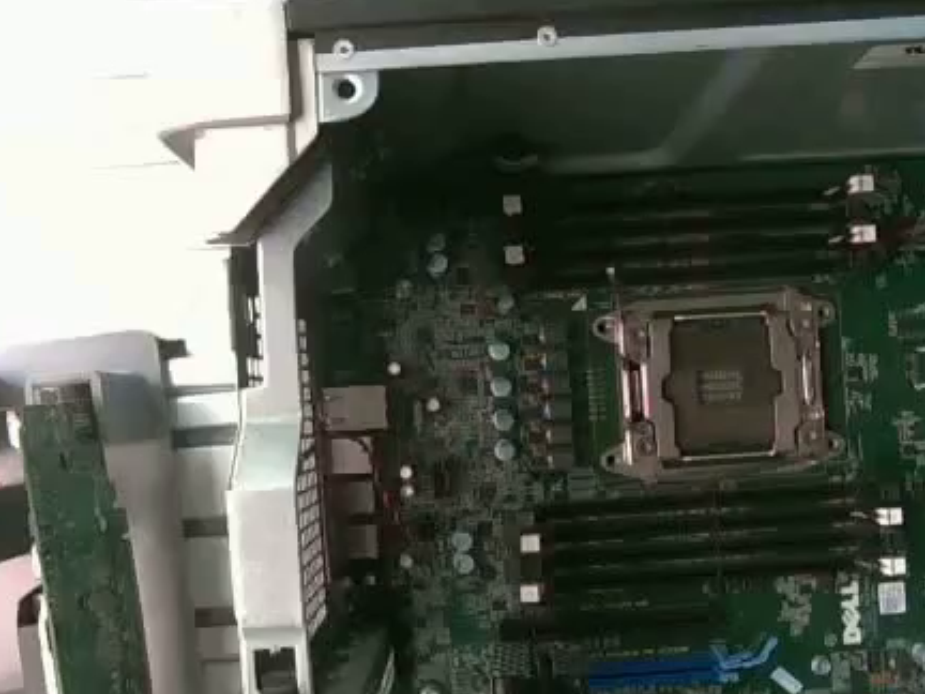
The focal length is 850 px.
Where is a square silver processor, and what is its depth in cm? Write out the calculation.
Position in the image: (722, 378)
Opposite edges: (622, 393), (820, 375)
Apparent size = √((820 − 622)² + (393 − 375)²) = 199 px
Real size ≈ 8.4 cm
Distance = focal length × real size / apparent size = 850 × 8.4 / 199 = 35.9 cm
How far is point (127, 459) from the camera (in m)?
0.366
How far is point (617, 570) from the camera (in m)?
0.353
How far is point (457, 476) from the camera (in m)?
0.355
